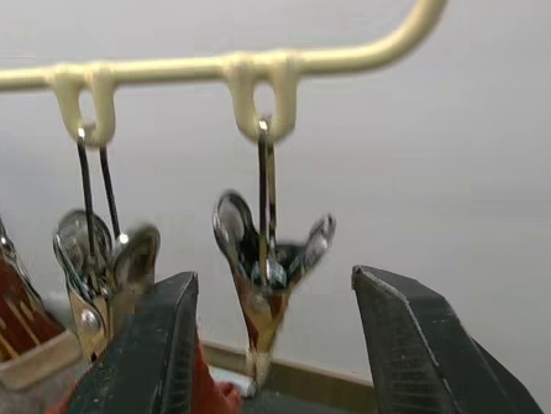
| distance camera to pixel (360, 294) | 0.107 m |
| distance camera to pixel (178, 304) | 0.082 m |
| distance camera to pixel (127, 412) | 0.060 m |
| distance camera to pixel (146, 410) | 0.060 m |
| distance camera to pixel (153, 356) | 0.068 m |
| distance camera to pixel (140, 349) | 0.070 m |
